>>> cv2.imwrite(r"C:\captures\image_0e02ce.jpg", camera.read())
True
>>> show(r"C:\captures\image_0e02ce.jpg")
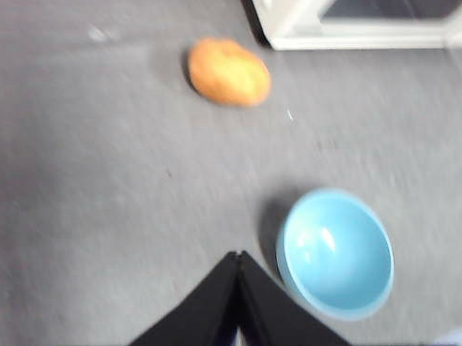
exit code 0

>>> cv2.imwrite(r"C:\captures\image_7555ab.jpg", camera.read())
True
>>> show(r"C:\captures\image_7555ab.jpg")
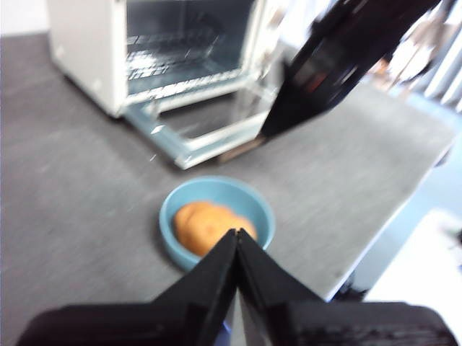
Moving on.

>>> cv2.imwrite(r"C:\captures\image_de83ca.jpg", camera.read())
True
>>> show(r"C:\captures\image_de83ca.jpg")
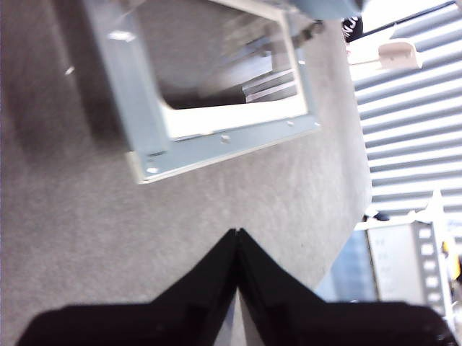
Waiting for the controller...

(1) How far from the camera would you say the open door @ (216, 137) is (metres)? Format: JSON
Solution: {"result_m": 0.245}
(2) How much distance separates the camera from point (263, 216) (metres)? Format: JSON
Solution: {"result_m": 0.366}
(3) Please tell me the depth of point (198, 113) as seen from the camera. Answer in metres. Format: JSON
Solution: {"result_m": 0.236}
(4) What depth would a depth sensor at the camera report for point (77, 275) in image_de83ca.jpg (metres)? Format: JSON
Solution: {"result_m": 0.189}
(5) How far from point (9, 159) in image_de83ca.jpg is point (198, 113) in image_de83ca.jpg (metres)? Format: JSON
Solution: {"result_m": 0.117}
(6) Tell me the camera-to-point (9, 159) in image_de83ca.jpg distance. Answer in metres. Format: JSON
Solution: {"result_m": 0.170}
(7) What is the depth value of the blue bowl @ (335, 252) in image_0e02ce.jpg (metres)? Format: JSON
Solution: {"result_m": 0.450}
